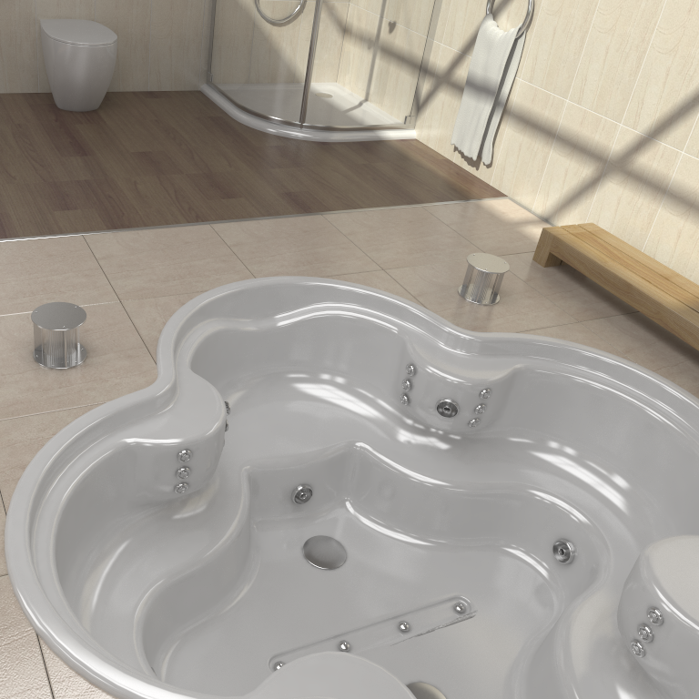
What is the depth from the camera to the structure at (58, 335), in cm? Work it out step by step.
Opposite edges: (58, 302), (58, 368)
Real size across the view ≈ 18.8 cm
Size in pixels = 368 − 302 = 66 px
Focal length ≈ 810 px
Distance = focal length × real size / size in pixels = 810 × 18.8 / 66 = 230.7 cm
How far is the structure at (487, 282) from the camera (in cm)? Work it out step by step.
Opposite edges: (490, 254), (477, 303)
Real size across the view ≈ 18.2 cm
Size in pixels = √((490 − 477)² + (303 − 254)²) = 51 px
Distance = focal length × real size / size in pixels = 810 × 18.2 / 51 = 289.1 cm
